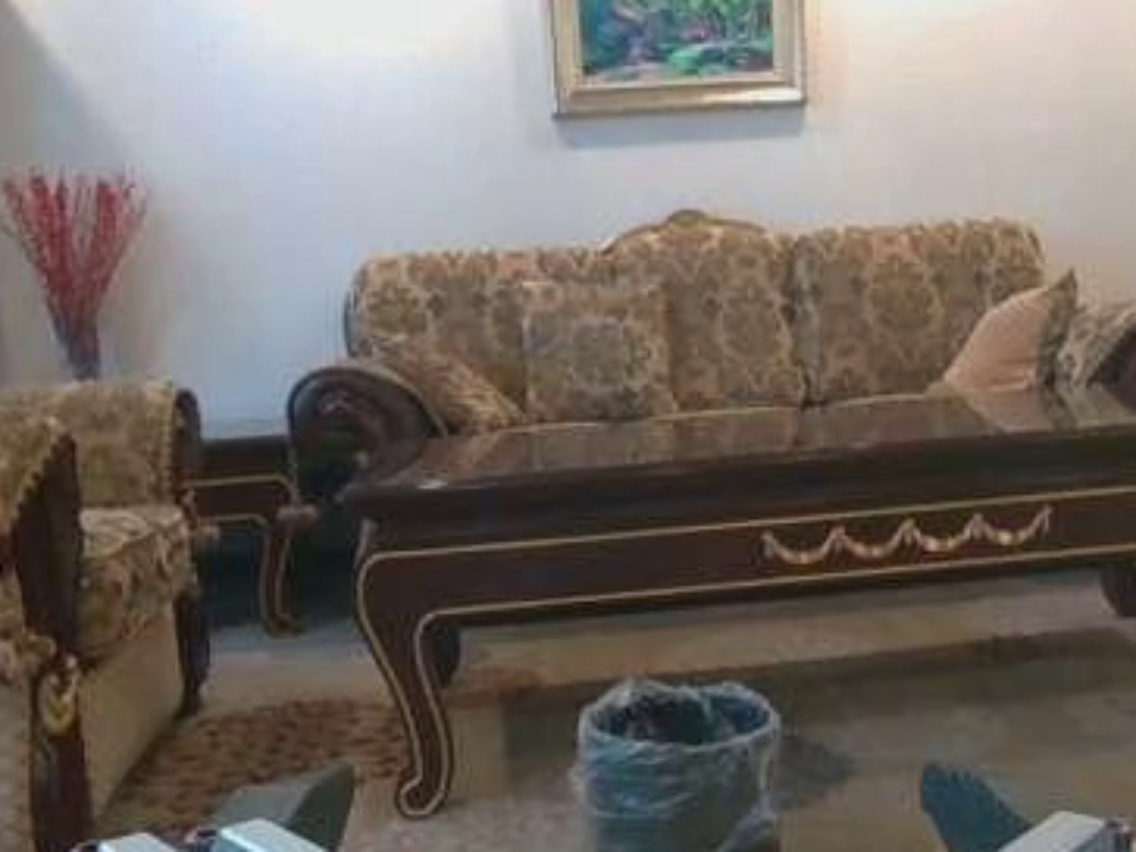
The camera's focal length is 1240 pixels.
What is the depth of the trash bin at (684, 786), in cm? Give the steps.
Physical span ≈ 21.7 cm
Opposite edges: (577, 786), (771, 786)
Apparent span = 771 − 577 = 194 px
Distance from the camera = focal length × physical span ÷ apparent span = 1240 × 21.7 ÷ 194 = 138.7 cm
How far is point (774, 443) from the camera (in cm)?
195.5
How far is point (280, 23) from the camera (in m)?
3.718
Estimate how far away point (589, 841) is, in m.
1.753
